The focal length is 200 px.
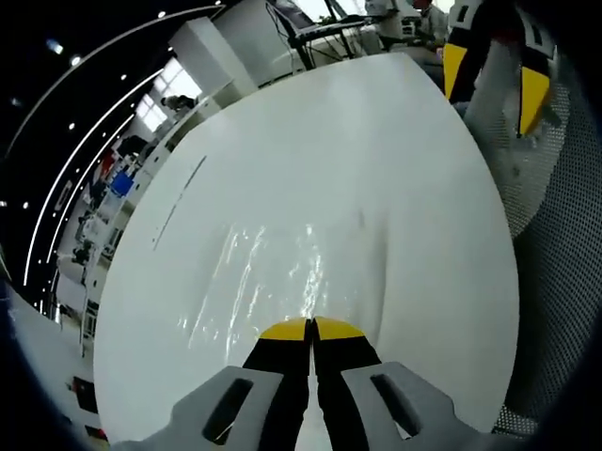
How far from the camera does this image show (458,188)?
0.150 meters

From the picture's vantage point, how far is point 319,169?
0.243 metres

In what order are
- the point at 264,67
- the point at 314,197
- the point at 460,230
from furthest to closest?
the point at 264,67
the point at 314,197
the point at 460,230

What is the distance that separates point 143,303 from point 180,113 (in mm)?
4614

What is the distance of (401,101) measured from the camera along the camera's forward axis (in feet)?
0.839

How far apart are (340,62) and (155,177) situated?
1000 millimetres

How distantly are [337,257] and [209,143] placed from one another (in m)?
0.586

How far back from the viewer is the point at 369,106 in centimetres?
28.0

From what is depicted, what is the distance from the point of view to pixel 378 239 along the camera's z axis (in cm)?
16.4

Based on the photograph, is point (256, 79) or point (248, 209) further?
point (256, 79)

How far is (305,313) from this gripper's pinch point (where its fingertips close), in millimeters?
40

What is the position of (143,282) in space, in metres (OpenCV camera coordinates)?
(-0.360, 0.122, 0.316)

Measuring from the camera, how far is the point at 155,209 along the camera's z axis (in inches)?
19.29

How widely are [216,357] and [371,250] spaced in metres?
0.193

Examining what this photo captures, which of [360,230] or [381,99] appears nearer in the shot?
[360,230]

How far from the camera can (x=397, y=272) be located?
0.143 meters

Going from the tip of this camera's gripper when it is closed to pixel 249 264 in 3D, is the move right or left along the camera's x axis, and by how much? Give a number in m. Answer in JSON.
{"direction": "left", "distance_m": 0.060}

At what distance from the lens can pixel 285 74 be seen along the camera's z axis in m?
3.808

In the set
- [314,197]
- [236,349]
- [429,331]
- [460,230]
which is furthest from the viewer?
[314,197]

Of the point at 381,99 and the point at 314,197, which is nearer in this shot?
the point at 314,197

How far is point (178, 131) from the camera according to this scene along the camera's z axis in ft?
8.650

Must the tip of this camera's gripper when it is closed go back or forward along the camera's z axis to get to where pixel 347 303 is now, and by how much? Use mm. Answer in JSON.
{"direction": "forward", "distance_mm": 23}

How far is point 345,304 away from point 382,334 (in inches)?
1.50

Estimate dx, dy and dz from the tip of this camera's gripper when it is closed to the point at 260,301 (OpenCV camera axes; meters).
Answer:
(-0.043, 0.022, 0.057)

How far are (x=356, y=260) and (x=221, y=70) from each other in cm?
489.0

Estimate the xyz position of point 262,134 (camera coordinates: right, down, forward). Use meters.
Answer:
(-0.092, -0.192, 0.378)

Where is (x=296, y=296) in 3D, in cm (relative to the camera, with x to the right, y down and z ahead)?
(-0.9, 6.1, 16.9)
